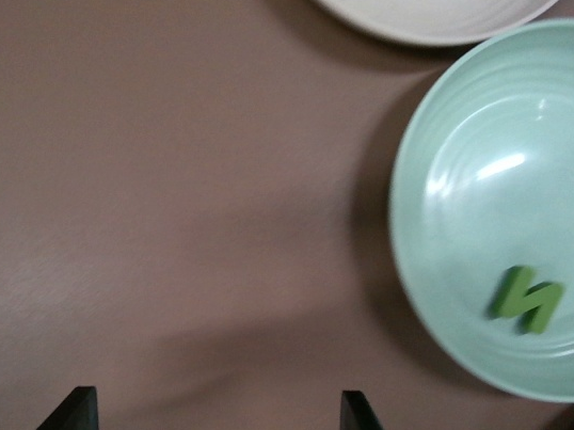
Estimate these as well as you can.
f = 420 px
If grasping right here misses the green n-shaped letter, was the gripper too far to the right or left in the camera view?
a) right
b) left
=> b
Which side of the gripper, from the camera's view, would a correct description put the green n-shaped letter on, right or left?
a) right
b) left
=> a
